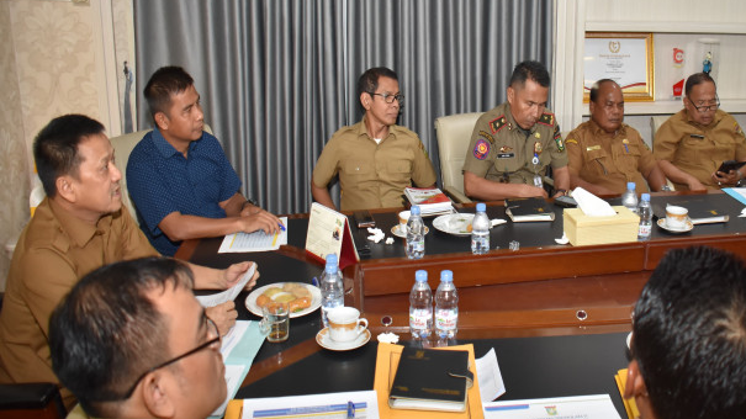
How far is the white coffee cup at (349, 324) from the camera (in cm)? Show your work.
Opposite edges: (327, 323), (367, 323)
Actual span ≈ 10.0 cm
Apparent span = 367 − 327 = 40 px
Focal length ≈ 640 px
Distance = focal length × actual span ÷ apparent span = 640 × 10.0 ÷ 40 = 160.0 cm
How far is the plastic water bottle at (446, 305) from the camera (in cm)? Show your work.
Opposite edges: (447, 269), (445, 341)
Actual span ≈ 18.7 cm
Apparent span = √((447 − 445)² + (341 − 269)²) = 72 px
Distance = focal length × actual span ÷ apparent span = 640 × 18.7 ÷ 72 = 166.2 cm
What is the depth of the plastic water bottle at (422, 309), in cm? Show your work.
Opposite edges: (420, 269), (421, 340)
Actual span ≈ 18.5 cm
Apparent span = √((421 − 420)² + (340 − 269)²) = 71 px
Distance = focal length × actual span ÷ apparent span = 640 × 18.5 ÷ 71 = 166.8 cm
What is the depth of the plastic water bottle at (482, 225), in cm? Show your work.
Opposite edges: (482, 202), (480, 254)
Actual span ≈ 17.3 cm
Apparent span = √((482 − 480)² + (254 − 202)²) = 52 px
Distance = focal length × actual span ÷ apparent span = 640 × 17.3 ÷ 52 = 212.9 cm
